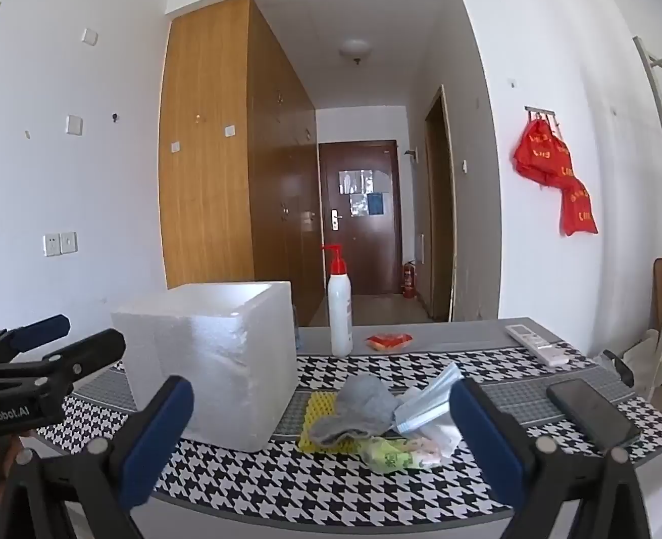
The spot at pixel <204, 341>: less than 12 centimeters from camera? no
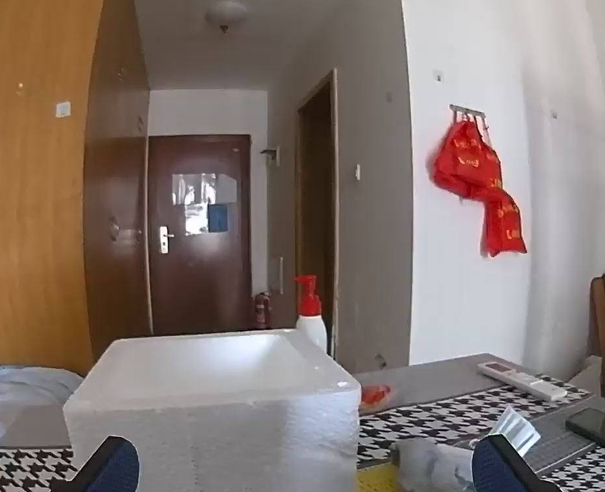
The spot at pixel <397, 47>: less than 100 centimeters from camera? no
